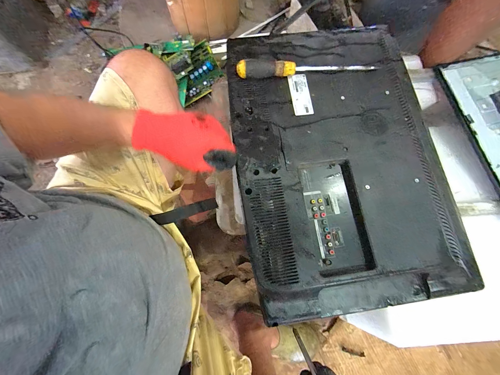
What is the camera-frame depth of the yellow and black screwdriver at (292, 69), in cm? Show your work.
Edges: (235, 68), (378, 68)
True span across the view ≈ 30.4 cm
Span in pixels = 378 − 235 = 143 px
Focal length ≈ 220 px
Distance from the camera = focal length × true span ÷ span in pixels = 220 × 30.4 ÷ 143 = 46.8 cm
